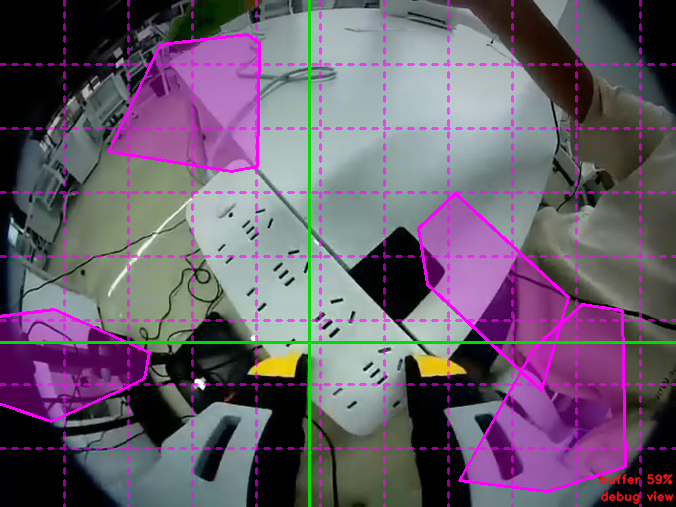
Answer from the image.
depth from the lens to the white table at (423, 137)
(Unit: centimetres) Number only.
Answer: 20.7
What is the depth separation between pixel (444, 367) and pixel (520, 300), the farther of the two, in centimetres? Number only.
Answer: 23.3
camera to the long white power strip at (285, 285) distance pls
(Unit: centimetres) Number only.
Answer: 13.4
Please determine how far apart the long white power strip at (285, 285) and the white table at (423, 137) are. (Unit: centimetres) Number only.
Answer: 19.9
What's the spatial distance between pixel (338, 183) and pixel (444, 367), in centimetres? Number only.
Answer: 15.2
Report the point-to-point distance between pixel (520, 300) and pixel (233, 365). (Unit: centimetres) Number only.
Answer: 92.5
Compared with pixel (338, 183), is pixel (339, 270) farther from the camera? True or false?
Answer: False
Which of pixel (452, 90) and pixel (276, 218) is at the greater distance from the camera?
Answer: pixel (452, 90)
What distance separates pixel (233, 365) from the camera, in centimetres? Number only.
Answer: 69.4
